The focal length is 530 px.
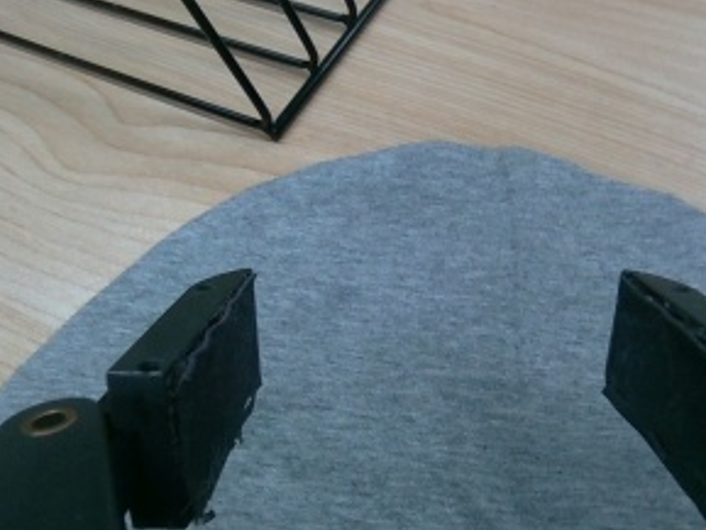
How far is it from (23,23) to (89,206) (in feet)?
0.36

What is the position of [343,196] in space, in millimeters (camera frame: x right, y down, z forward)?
(-3, -21, 163)

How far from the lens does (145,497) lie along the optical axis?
6.8cm

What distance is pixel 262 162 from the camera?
0.18 metres

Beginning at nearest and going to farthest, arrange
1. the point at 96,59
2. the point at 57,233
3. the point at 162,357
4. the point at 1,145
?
the point at 162,357 → the point at 57,233 → the point at 1,145 → the point at 96,59

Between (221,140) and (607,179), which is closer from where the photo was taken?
(607,179)

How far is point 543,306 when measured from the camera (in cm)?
14.1

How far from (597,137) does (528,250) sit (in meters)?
0.06

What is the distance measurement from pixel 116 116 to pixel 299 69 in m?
0.07

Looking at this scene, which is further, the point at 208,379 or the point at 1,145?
the point at 1,145

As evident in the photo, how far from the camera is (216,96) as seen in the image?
0.20m

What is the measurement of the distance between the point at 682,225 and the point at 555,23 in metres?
0.11

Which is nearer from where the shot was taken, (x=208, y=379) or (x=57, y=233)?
(x=208, y=379)

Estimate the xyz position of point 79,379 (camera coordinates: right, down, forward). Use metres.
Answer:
(-0.068, 0.029, 0.137)

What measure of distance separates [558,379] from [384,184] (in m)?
0.07

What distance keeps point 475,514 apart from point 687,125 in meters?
0.15

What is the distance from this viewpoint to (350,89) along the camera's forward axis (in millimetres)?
196

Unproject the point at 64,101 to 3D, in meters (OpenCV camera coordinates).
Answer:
(-0.105, -0.060, 0.201)

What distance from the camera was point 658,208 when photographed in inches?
5.95

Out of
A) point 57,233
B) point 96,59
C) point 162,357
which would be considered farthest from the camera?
point 96,59

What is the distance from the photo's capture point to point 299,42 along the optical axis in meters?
0.21

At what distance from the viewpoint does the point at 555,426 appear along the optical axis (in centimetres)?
12.5

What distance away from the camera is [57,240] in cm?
16.9
